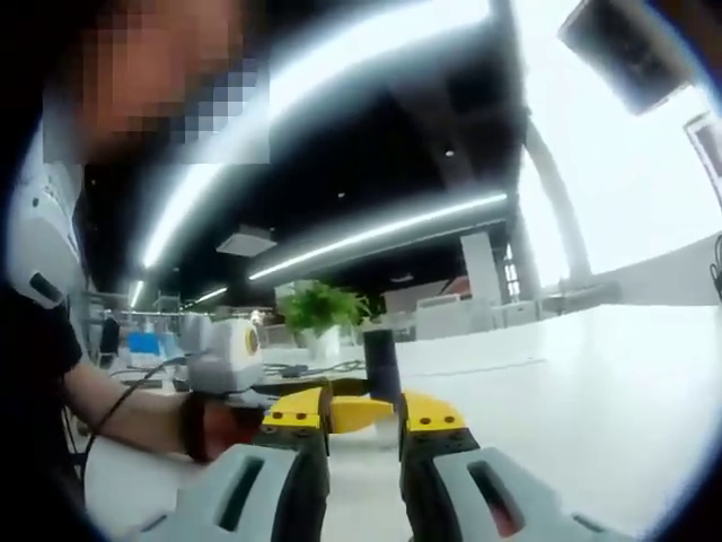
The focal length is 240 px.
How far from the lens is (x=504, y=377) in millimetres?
323

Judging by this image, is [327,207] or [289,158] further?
[327,207]

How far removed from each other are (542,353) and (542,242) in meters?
3.29

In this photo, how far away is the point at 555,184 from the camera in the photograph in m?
1.77

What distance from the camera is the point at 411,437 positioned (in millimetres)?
70

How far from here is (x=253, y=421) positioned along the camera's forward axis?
0.15m

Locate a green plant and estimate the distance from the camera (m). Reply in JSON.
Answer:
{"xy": [322, 307], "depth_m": 0.924}

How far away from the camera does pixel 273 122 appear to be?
74.23 inches

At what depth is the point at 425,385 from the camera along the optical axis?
0.39 metres

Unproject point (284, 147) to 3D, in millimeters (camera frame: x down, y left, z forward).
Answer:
(-1483, 990, 2262)

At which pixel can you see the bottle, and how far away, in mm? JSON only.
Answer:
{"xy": [381, 364], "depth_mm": 210}

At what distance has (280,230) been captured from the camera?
4028 millimetres

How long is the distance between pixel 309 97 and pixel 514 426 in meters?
2.48

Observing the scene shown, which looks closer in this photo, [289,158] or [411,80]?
[411,80]

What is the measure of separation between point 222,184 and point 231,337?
3.30 meters

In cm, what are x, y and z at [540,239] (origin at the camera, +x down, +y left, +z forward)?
(-58.1, -246.4, 285.9)

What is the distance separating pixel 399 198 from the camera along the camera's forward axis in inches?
140.25

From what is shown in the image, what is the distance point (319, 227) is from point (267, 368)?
3.70 meters

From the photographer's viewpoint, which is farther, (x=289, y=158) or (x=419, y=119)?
(x=289, y=158)
